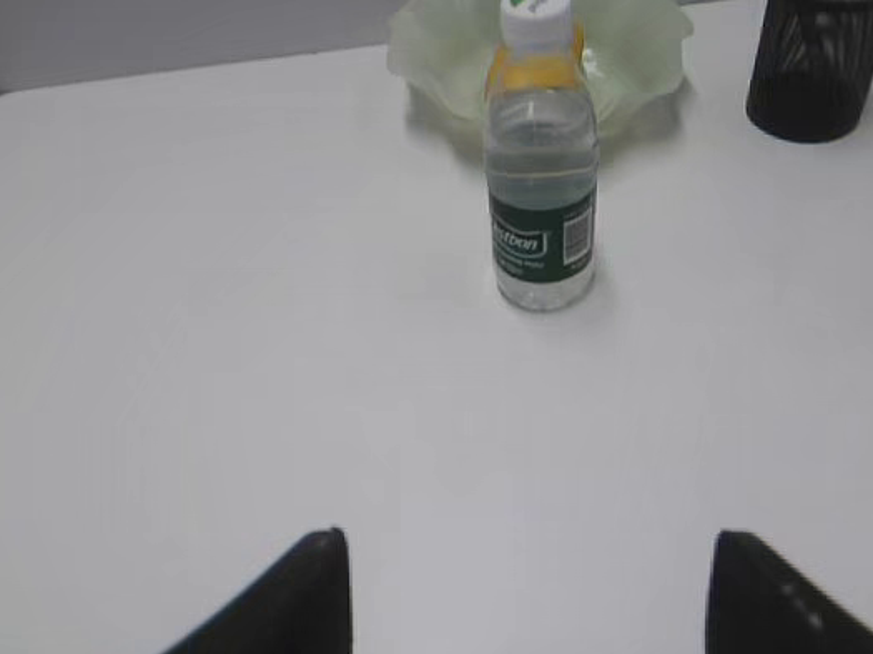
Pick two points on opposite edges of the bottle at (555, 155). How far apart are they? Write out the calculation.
Actual size ≈ 5.6 cm
Edge pixels: (484, 155), (597, 155)
Apparent size = 597 - 484 = 113 px
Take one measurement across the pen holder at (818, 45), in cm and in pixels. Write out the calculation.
Actual size ≈ 7.3 cm
Edge pixels: (759, 53), (871, 76)
Apparent size = √((871 - 759)² + (76 - 53)²) = 114 px
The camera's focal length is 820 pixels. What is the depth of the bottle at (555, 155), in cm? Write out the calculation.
Depth = focal length × actual size / apparent size = 820 × 5.6 / 113 = 40.6 cm
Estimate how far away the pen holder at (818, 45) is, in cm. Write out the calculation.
Depth = focal length × actual size / apparent size = 820 × 7.3 / 114 = 52.5 cm
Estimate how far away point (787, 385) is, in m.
0.434
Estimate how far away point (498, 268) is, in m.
0.466
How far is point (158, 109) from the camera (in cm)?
62.4
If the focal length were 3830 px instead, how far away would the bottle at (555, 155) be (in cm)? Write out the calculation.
Depth = focal length × actual size / apparent size = 3830 × 5.6 / 113 = 189.8 cm
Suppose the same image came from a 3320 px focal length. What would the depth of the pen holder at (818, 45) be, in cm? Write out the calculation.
Depth = focal length × actual size / apparent size = 3320 × 7.3 / 114 = 212.6 cm
